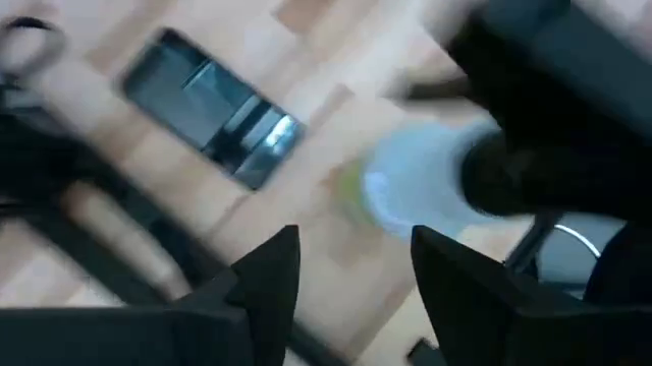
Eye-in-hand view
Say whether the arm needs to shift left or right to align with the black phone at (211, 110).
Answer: left
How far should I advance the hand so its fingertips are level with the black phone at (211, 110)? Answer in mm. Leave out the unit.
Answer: 213
